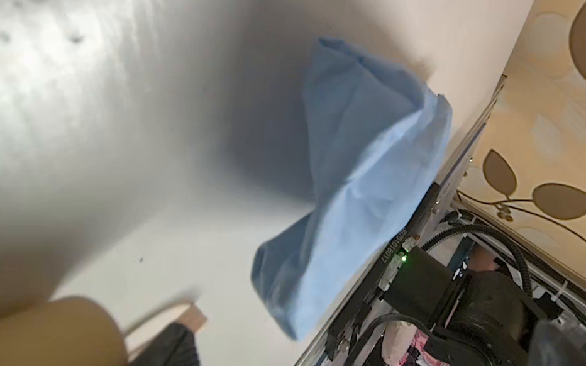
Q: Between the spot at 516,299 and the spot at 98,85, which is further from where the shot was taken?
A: the spot at 516,299
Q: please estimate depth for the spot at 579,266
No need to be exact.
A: roughly 66 cm
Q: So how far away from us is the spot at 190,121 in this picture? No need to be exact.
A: roughly 10 cm
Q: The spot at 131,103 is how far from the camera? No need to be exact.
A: roughly 9 cm
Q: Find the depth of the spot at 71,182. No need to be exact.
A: roughly 9 cm
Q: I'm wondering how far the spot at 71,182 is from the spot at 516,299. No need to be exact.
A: roughly 42 cm
